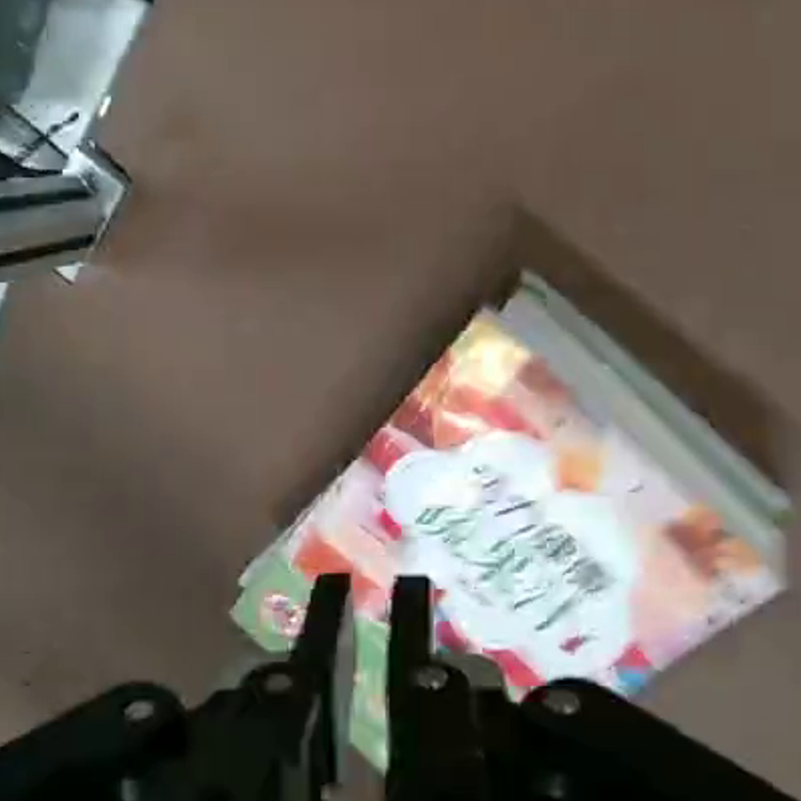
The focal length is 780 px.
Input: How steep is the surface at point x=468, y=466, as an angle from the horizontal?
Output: 2°.
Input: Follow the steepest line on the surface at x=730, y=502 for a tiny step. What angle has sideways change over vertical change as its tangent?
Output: 8°.
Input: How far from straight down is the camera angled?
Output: 29°.
